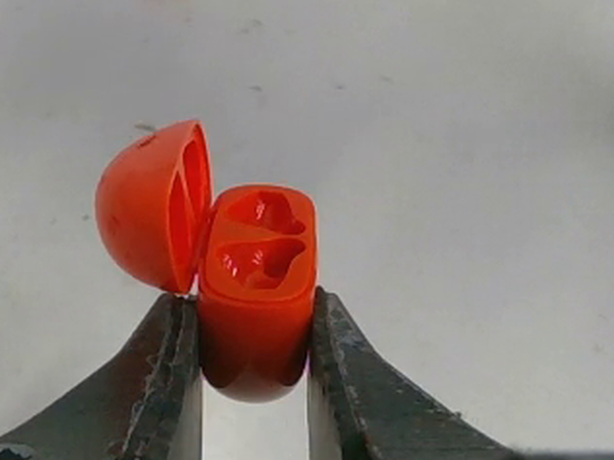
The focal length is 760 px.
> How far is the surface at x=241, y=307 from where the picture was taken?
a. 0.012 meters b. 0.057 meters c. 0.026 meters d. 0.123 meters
d.
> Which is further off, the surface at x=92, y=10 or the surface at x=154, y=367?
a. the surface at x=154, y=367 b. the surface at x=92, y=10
b.
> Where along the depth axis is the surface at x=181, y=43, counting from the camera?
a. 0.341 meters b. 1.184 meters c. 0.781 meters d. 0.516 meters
a.
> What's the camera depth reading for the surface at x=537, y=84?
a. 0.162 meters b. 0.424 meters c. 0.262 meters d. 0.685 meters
b.
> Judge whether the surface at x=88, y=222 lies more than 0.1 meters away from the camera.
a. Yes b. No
a.
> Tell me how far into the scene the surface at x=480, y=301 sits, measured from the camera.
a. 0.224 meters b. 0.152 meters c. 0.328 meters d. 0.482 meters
c.
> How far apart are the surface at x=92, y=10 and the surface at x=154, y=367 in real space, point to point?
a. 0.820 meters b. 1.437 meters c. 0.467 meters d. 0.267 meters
d.
